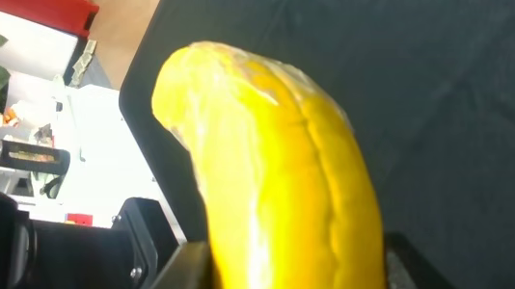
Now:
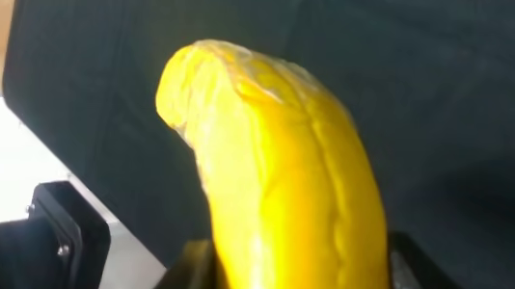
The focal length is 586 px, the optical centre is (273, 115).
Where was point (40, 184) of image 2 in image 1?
[131, 198]
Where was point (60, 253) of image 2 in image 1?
[132, 274]
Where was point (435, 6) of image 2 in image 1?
out of view
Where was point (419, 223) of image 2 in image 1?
out of view
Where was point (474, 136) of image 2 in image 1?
out of view
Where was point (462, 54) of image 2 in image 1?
out of view
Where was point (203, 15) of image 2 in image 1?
[332, 81]
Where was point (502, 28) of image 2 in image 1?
out of view
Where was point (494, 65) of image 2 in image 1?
out of view
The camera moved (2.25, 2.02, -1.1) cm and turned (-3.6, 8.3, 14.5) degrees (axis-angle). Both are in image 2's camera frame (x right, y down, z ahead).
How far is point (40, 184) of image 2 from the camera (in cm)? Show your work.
Match in image 1: (131, 198)
Lens distortion: small
With the camera's turn undone = (131, 198) rotated by (3.6, -8.3, -14.5) degrees = (62, 209)
Parallax in y = 209 - 184 = 25 px
Pixels from centre = 209 - 115 = 94 px
Depth = (focal length × move down - pixels from centre × move ahead) / parallax = (586 × 2.02 - 94 × (-1.1)) / 25 = (1183.72 - (-103.4)) / 25 = 1287.12 / 25 = 51.5 cm
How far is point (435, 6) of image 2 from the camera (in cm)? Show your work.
Match in image 1: out of view, so can't triangulate
Estimated depth ≈ 30.9 cm
